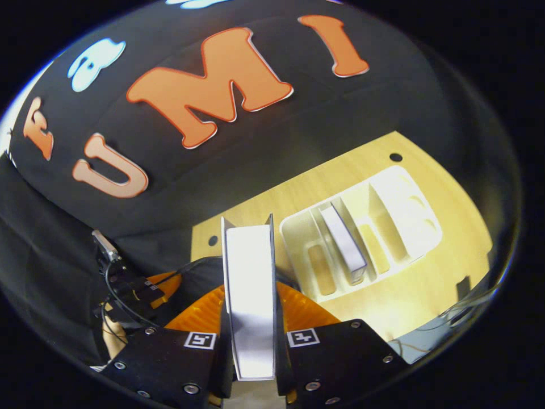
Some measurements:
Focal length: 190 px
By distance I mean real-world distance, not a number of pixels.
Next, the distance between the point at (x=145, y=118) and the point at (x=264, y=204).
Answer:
22.8 inches
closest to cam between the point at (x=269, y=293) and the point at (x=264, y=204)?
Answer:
the point at (x=269, y=293)
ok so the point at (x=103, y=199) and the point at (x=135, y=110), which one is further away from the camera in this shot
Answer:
the point at (x=103, y=199)
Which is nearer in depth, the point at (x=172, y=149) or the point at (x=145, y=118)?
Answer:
the point at (x=145, y=118)
